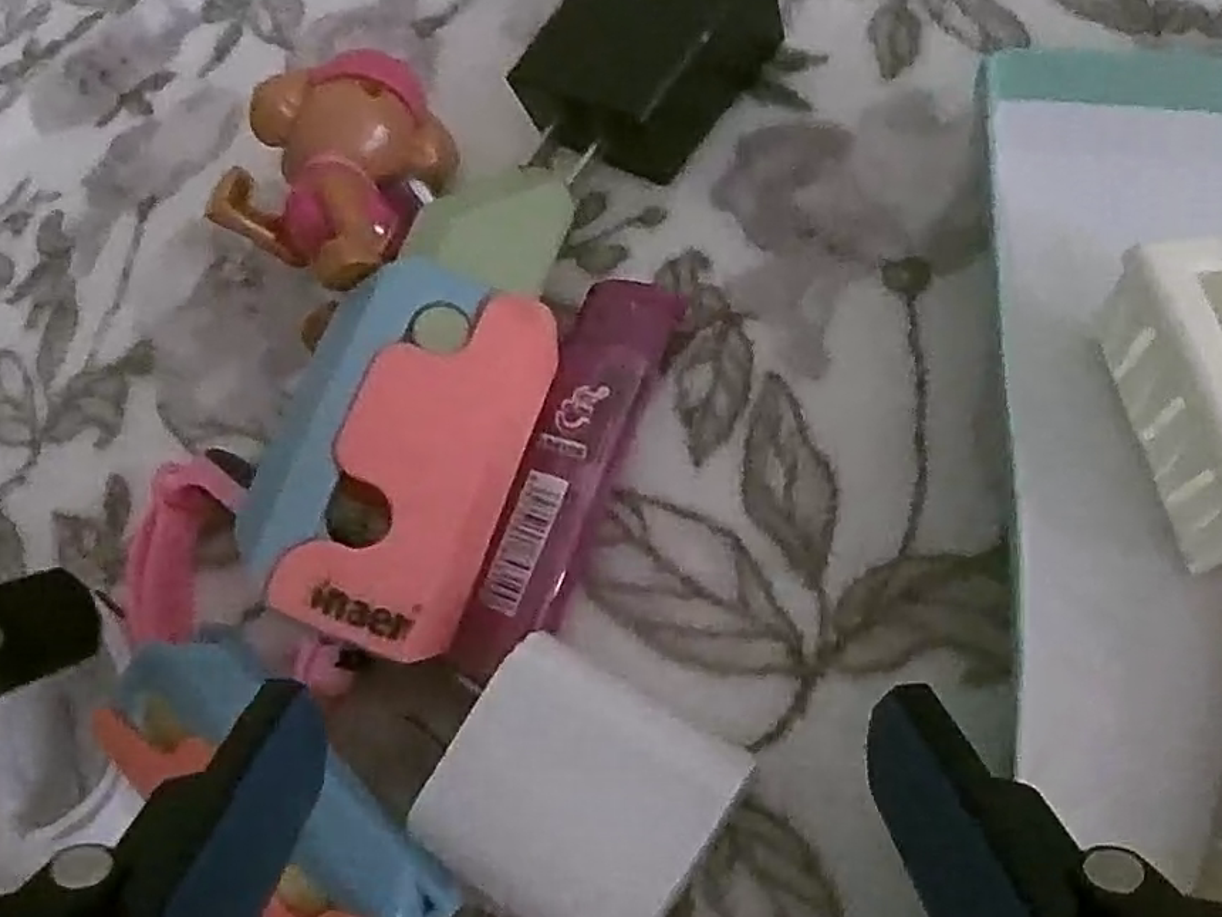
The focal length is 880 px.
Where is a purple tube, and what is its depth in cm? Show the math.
Pixel: (615, 347)
Opposite edges: (521, 466), (608, 500)
Apparent span = sqrt((608 - 521)^2 + (500 - 466)^2) = 93 px
Physical span: about 1.6 cm
Distance = focal length * physical span / apparent span = 880 * 1.6 / 93 = 15.1 cm
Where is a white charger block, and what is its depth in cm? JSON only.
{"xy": [576, 803], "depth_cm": 11.9}
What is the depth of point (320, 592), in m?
0.131
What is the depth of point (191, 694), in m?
0.128
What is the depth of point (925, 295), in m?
0.157
